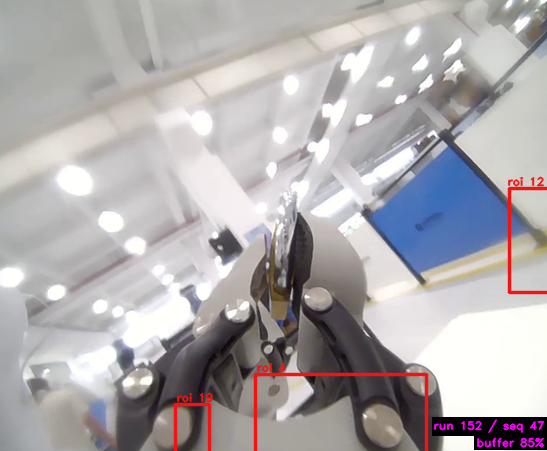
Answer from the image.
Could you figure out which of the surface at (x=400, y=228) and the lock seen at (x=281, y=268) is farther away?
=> The surface at (x=400, y=228), I'd say.
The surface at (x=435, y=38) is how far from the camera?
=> 441 cm.
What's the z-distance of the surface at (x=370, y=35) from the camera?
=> About 332 cm.
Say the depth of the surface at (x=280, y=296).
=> Roughly 12 cm from the viewpoint.
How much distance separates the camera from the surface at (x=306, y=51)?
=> 307 cm from the camera.
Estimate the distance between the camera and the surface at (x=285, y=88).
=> About 359 cm from the camera.
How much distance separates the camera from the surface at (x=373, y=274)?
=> Around 405 cm.
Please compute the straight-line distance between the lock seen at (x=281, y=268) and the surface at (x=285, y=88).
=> That's roughly 389 cm.
